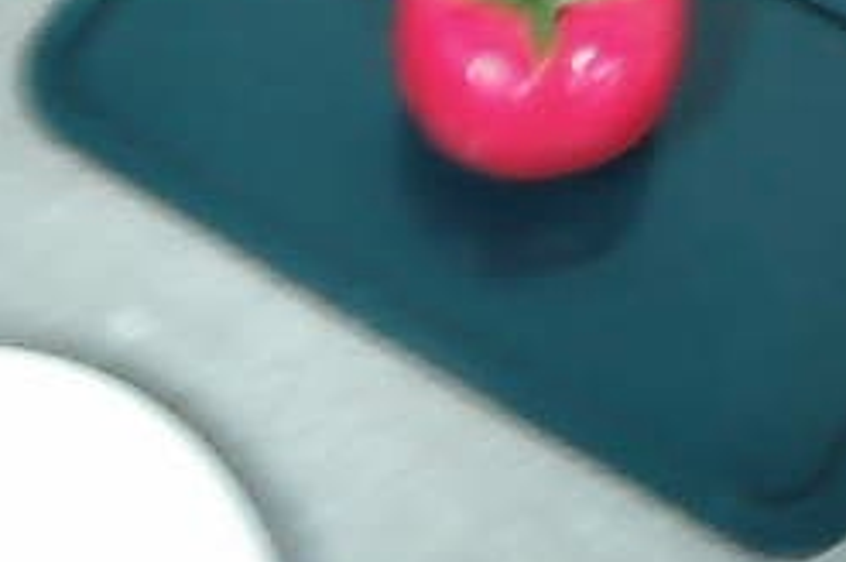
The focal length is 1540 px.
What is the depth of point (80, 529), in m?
0.41
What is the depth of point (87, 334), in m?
0.43
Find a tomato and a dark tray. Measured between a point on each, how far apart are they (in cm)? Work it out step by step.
Tomato: at (546, 8), depth ≈ 38.4 cm
Dark tray: at (727, 310), depth ≈ 41.9 cm
Offset across the image ≈ 9.4 cm
Depth offset = 41.9 − 38.4 = 3.5 cm
Straight-line distance = √(offset across the image² + depth offset²) = √(9.4² + 3.5²) = 10.0 cm
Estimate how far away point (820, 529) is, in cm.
39.5
